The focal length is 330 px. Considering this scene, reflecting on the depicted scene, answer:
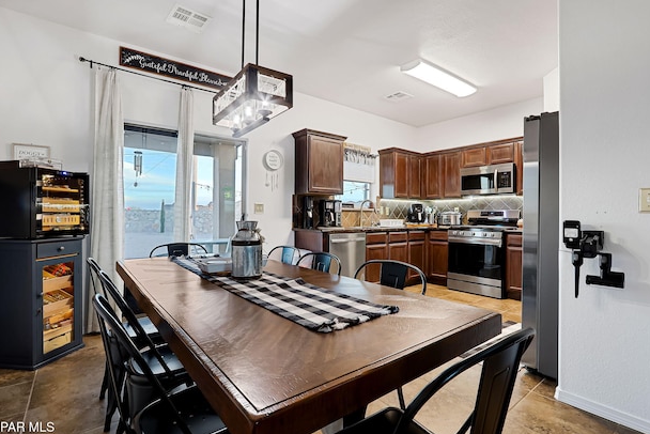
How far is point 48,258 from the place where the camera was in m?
2.49

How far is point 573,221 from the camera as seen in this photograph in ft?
6.32

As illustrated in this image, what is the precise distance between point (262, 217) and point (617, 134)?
3.47 metres

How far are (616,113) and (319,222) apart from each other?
132 inches

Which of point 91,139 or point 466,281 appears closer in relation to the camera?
point 91,139

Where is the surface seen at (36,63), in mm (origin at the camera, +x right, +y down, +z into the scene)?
(-2540, -1349, 2879)

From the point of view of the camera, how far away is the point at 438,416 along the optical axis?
6.14 ft

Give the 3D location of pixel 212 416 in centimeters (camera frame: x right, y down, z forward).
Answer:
(-40, 70, 114)

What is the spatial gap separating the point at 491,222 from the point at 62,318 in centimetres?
541

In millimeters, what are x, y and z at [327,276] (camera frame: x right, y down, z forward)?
(15, 346, 1905)

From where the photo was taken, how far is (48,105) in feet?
9.60

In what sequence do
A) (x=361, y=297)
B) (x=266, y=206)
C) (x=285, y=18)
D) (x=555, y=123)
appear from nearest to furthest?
(x=361, y=297), (x=555, y=123), (x=285, y=18), (x=266, y=206)

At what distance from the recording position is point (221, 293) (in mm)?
1490

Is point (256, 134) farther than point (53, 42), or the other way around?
point (256, 134)

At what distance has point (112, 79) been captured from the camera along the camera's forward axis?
313 centimetres

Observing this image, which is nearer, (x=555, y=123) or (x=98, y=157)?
(x=555, y=123)

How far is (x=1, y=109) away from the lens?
273cm

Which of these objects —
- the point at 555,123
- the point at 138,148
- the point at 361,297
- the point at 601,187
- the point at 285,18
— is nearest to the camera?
the point at 361,297

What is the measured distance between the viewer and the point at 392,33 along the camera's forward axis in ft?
10.4

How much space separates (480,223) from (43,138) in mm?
5577

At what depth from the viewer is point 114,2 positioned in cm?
269

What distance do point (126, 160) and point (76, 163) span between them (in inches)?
21.7

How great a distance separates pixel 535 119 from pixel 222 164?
3.33m
